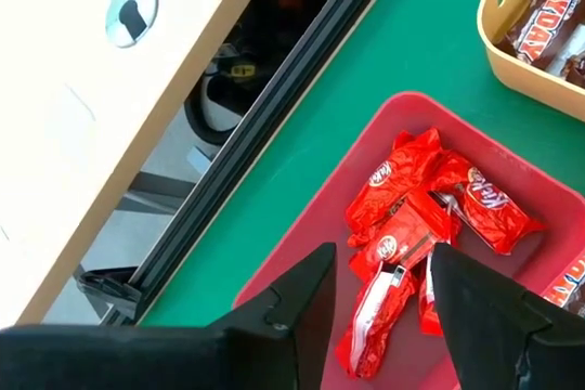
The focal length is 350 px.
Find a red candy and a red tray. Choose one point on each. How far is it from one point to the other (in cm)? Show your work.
Red candy: at (384, 297), depth ~ 22.8 cm
Red tray: at (417, 366), depth ~ 23.9 cm
Difference in the image plane ~ 5.7 cm
Depth difference = 23.9 - 22.8 = 1.1 cm
Distance = sqrt(difference in the image plane**2 + depth difference**2) = sqrt(5.7**2 + 1.1**2) = 5.8 cm
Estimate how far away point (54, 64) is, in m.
0.403
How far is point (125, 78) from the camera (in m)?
0.358
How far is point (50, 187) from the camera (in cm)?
38.3
